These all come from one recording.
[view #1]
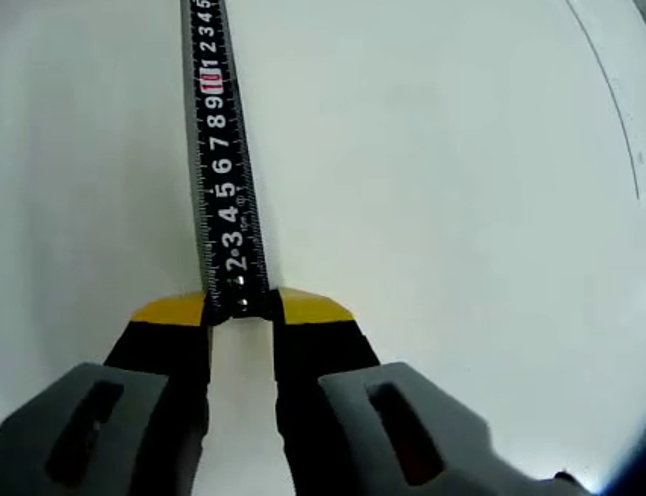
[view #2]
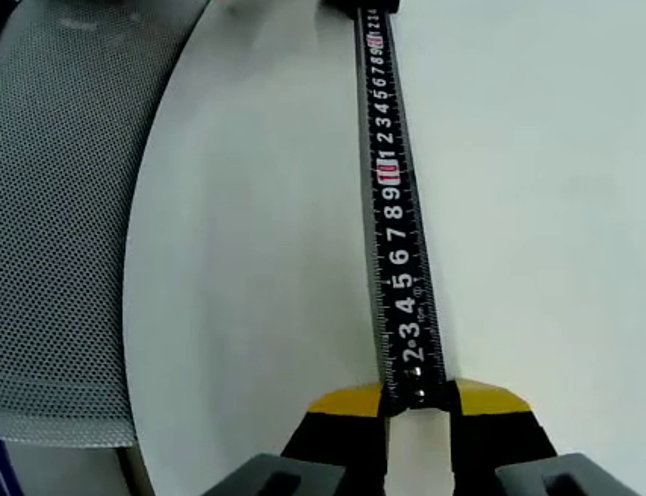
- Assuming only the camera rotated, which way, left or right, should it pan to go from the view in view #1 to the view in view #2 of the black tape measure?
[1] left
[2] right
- 1
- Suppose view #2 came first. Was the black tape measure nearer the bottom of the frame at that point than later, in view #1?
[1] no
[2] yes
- 2
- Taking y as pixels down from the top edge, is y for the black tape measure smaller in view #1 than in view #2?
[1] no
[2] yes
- 2
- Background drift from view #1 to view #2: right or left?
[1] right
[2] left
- 1
